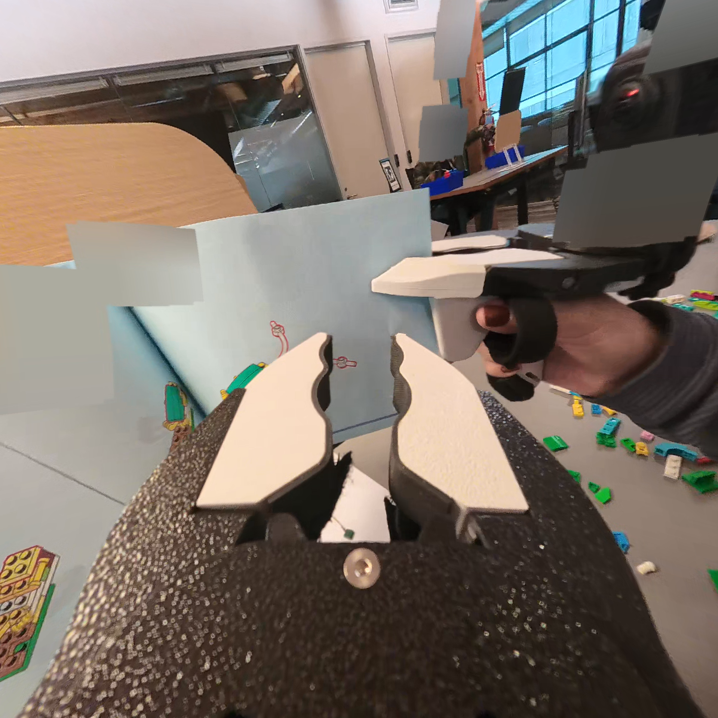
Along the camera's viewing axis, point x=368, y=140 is 13 ft out.
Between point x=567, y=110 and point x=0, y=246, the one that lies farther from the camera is point x=567, y=110.
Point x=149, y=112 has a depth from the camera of 9 ft.
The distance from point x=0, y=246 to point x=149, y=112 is 13 ft.
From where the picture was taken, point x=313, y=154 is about 12 ft away.
